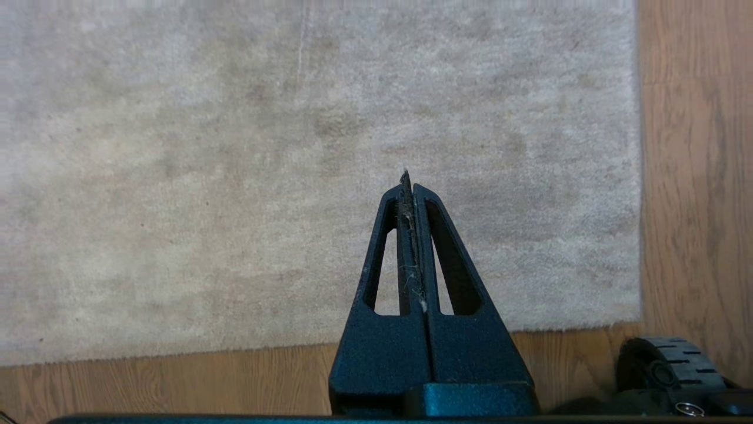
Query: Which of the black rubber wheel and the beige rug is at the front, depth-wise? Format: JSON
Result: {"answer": "black rubber wheel"}
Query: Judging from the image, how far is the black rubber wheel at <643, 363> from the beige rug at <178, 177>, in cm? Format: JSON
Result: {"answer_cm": 70.6}
